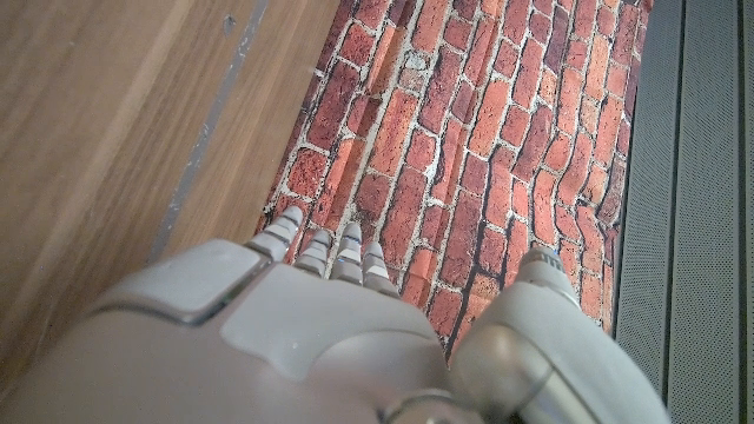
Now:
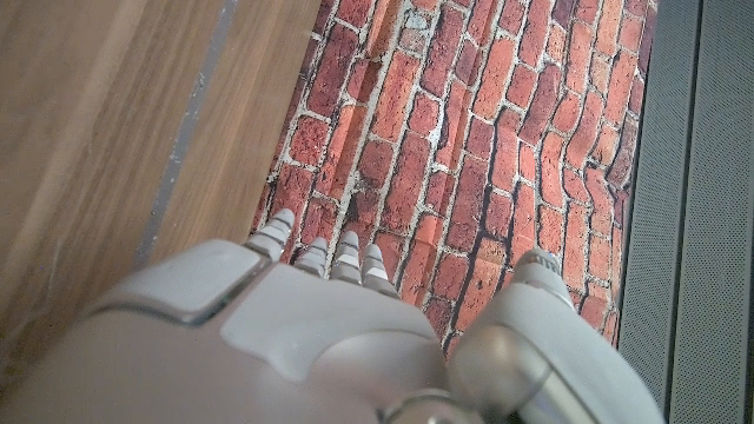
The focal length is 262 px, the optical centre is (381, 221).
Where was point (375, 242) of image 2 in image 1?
hidden
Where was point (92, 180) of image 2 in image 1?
[90, 242]
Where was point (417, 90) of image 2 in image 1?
[415, 126]
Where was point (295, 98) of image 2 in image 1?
[295, 131]
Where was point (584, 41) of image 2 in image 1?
[574, 86]
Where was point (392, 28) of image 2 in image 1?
[393, 68]
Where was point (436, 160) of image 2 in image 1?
[432, 195]
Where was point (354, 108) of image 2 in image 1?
[352, 142]
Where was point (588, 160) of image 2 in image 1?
[579, 198]
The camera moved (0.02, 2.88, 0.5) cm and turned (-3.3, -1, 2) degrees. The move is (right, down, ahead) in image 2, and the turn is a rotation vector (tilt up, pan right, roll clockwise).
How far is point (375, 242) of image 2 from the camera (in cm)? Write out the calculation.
Same point in image 1: hidden, so can't triangulate
Depth by eye ≈ 50.5 cm
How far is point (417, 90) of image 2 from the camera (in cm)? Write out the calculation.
Same point in image 1: (415, 126)
Lens distortion: small, but non-square pixels can throw off triangulation
Depth by eye ≈ 53.6 cm
